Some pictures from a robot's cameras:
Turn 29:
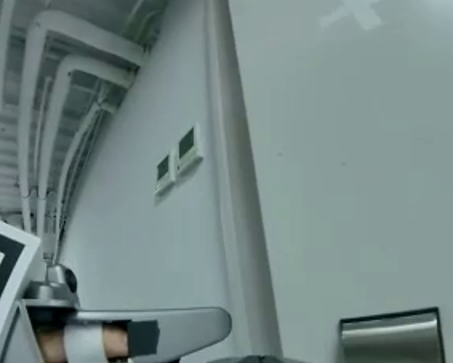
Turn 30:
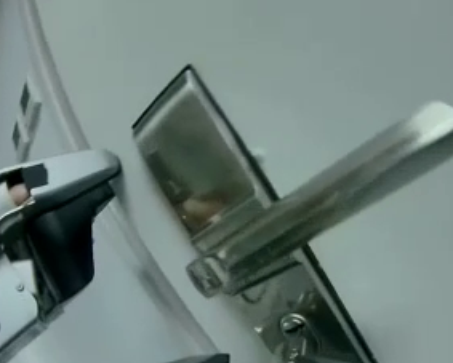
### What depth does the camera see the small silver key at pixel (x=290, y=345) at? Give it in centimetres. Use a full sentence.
The range from the camera to the small silver key at pixel (x=290, y=345) is 13.4 centimetres.

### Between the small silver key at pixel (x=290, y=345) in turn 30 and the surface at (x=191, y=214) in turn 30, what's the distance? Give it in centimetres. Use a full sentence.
Measured point to point, the small silver key at pixel (x=290, y=345) in turn 30 and the surface at (x=191, y=214) in turn 30 are 11.6 centimetres apart.

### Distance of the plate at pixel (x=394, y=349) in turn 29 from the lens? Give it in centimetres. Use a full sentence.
Looking through the camera, the plate at pixel (x=394, y=349) in turn 29 is about 10.4 centimetres away.

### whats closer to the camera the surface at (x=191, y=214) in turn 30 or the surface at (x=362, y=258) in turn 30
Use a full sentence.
Between the surface at (x=362, y=258) in turn 30 and the surface at (x=191, y=214) in turn 30, the nearer to the camera turns out to be the surface at (x=362, y=258) in turn 30.

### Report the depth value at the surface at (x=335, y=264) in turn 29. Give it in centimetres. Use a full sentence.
The scene depth at the surface at (x=335, y=264) in turn 29 is 15.8 centimetres.

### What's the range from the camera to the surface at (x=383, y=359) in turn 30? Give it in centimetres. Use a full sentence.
The distance between the lens and the surface at (x=383, y=359) in turn 30 is 11.8 centimetres.

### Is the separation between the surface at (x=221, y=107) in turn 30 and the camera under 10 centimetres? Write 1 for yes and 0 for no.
0

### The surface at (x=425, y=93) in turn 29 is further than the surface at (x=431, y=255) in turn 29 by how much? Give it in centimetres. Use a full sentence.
Along the optical axis, the surface at (x=425, y=93) in turn 29 is offset behind the surface at (x=431, y=255) in turn 29 by 3.1 centimetres.

